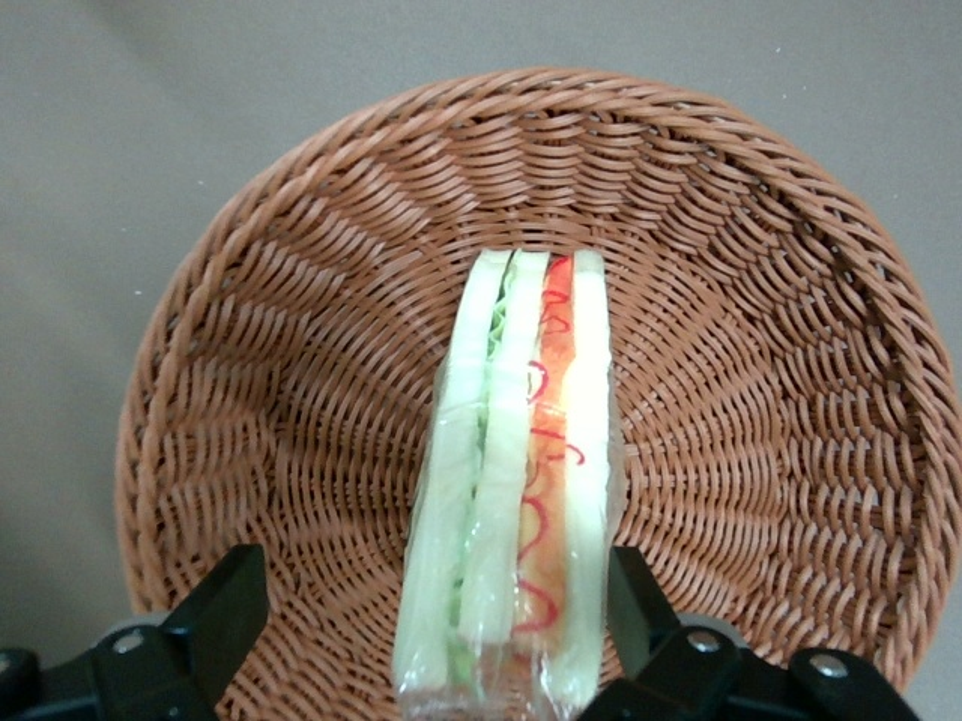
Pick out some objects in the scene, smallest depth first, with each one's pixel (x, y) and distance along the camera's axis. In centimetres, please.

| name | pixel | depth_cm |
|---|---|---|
| wrapped sandwich | [502, 610] | 13.3 |
| brown wicker basket | [785, 389] | 24.1 |

